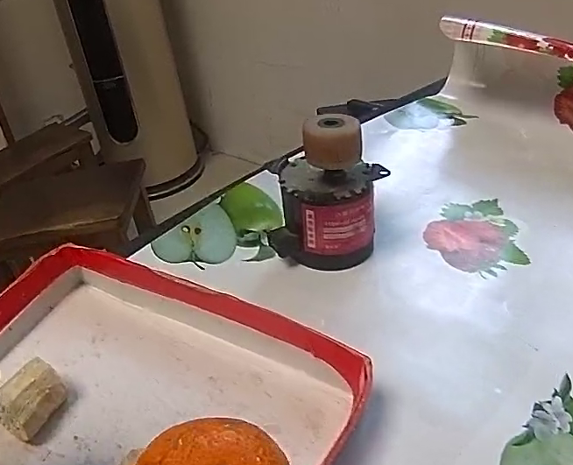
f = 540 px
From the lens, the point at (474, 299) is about 0.31 meters away.
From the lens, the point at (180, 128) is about 2.05 meters away.
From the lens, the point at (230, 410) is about 0.24 meters away.
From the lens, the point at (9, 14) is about 1.78 meters away.
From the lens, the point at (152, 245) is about 0.35 meters away.
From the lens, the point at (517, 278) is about 0.32 meters away.
